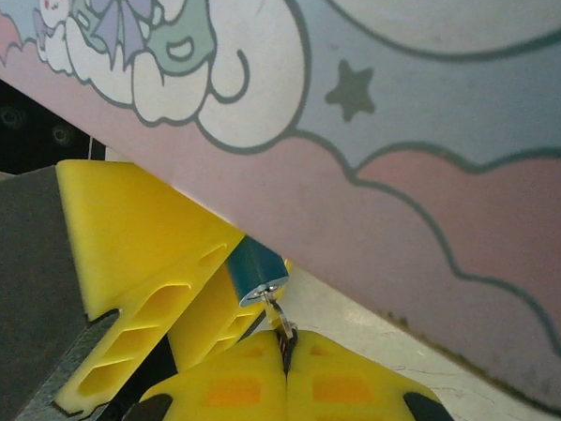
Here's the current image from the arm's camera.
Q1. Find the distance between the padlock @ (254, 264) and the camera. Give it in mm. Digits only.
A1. 89

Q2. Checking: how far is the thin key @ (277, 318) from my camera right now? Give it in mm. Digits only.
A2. 91

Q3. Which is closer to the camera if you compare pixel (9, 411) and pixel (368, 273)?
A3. pixel (368, 273)

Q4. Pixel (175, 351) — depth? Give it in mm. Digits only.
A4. 113

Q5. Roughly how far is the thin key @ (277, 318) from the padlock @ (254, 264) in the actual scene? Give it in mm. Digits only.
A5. 15

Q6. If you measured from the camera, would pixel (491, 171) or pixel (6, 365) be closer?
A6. pixel (491, 171)

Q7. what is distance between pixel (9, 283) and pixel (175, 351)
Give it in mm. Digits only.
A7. 53

